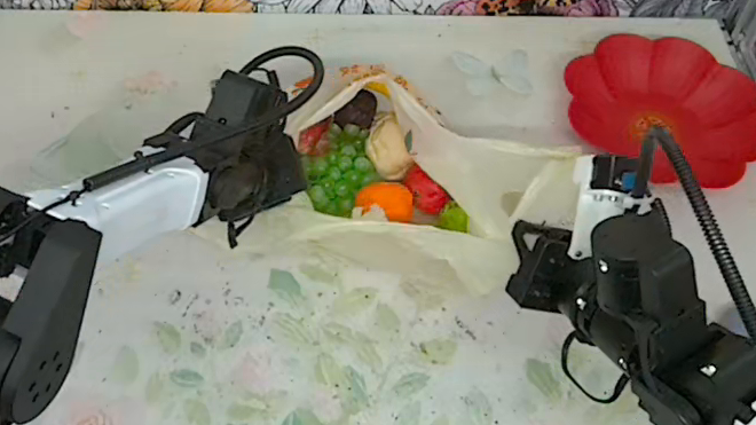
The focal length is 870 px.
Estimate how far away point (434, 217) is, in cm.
100.2
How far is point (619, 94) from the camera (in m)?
1.165
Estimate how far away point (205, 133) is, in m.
0.800
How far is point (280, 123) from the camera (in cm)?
74.4
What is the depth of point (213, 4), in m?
1.258
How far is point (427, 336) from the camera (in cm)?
94.6
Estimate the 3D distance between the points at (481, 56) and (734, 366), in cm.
65.4
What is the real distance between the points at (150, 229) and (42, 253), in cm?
14.3
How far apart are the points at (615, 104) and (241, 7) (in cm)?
53.3
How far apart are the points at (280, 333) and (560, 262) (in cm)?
33.8
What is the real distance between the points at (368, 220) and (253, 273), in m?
0.180
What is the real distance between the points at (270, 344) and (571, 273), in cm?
35.2
